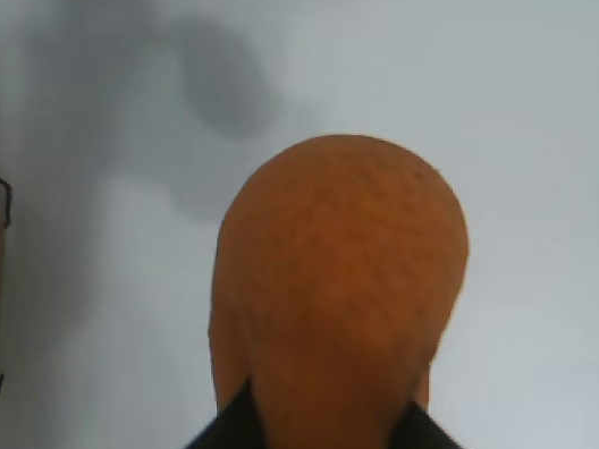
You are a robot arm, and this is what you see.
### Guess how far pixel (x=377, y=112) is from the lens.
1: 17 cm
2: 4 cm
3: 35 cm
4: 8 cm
3

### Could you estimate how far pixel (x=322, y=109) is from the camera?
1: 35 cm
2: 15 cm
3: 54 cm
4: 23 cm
1

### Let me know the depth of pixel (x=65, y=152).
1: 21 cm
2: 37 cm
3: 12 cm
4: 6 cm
2

